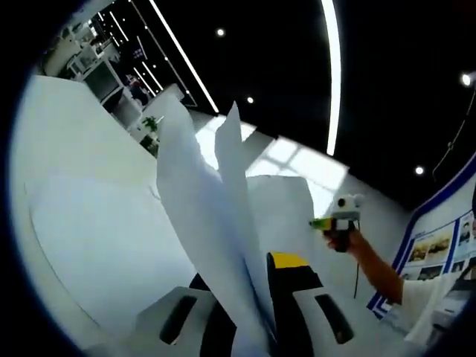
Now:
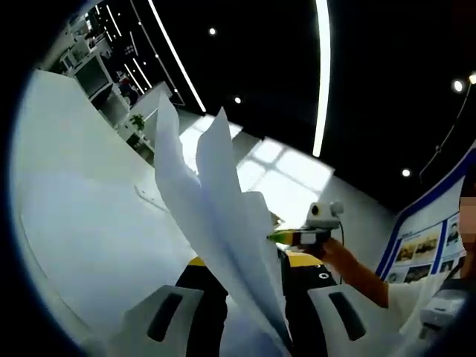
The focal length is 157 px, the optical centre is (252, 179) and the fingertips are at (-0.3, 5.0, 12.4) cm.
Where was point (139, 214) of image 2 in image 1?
[152, 216]
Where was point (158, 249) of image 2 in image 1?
[171, 251]
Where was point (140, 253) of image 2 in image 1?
[154, 256]
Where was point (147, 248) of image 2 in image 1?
[161, 250]
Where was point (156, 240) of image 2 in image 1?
[170, 242]
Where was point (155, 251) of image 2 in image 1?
[168, 253]
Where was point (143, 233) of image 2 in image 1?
[158, 234]
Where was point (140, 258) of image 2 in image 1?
[154, 260]
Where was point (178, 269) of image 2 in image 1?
[191, 270]
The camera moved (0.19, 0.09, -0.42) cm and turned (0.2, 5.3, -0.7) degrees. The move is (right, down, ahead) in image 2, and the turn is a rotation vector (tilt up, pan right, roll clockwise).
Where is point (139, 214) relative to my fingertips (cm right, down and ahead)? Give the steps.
Match in image 1: (152, 216)
Lens distortion: too large to triangulate
Estimated depth: about 22.7 cm
Right of the camera: about -20.6 cm
Down from the camera: about 6.4 cm
From the fingertips = (right, down, depth) - fingertips = (-20.6, 6.4, 22.7) - (-0.3, 5.0, 12.4) = (-20.3, 1.4, 10.3) cm
Between the fingers? no
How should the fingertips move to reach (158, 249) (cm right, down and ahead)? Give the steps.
Match in image 1: (171, 251)
Lens distortion: too large to triangulate
Estimated depth: about 18.6 cm
Right of the camera: about -14.1 cm
Down from the camera: about 10.5 cm
From the fingertips = (right, down, depth) - fingertips = (-14.1, 10.5, 18.6) - (-0.3, 5.0, 12.4) = (-13.8, 5.5, 6.2) cm
Between the fingers? no
